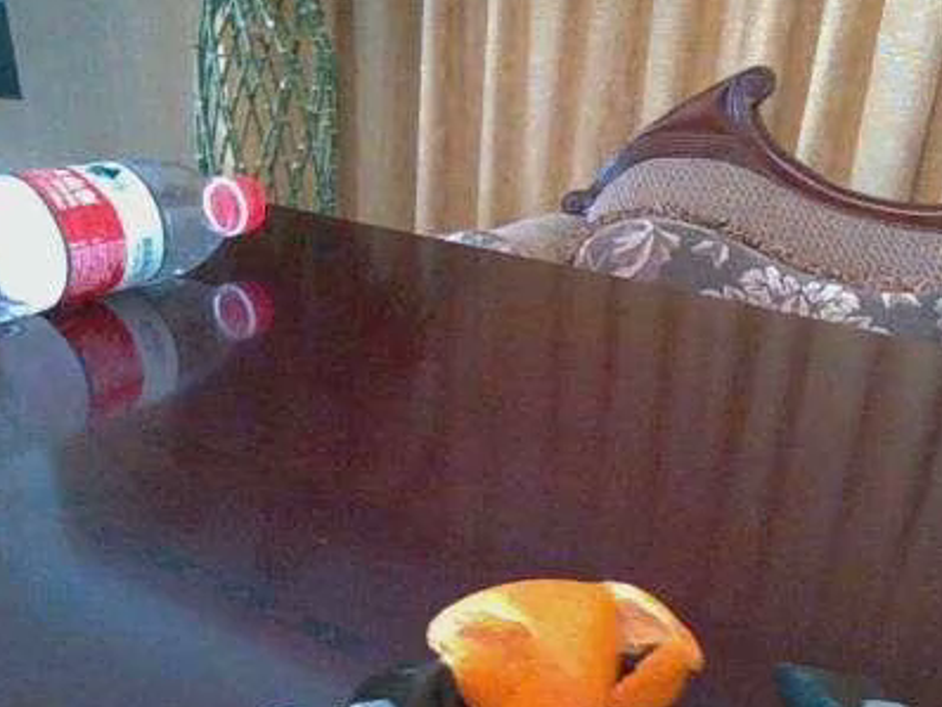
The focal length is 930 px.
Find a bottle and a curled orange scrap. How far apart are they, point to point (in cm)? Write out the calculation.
Bottle: pixel (46, 240), depth ≈ 40.5 cm
Curled orange scrap: pixel (559, 660), depth ≈ 20.7 cm
Gap across the image ≈ 27.0 cm
Depth gap = 40.5 - 20.7 = 19.8 cm
Total distance = √(gap across the image² + depth gap²) = √(27.0² + 19.8²) = 33.5 cm
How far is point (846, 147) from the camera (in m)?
2.077
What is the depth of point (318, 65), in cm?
195.4
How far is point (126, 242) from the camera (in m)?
0.437
